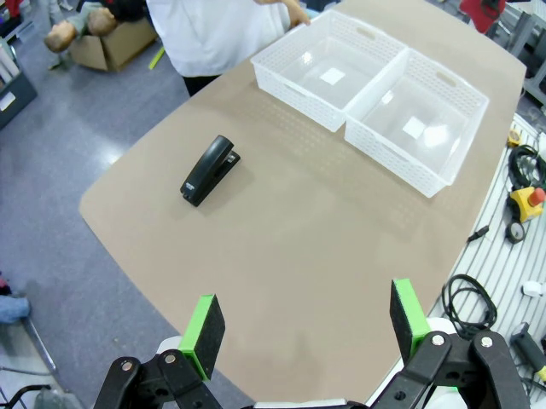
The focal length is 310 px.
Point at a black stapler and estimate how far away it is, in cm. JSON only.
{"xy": [218, 158], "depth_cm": 48.5}
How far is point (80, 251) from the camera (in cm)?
141.4
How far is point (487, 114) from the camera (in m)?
0.60
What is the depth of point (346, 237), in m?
0.48
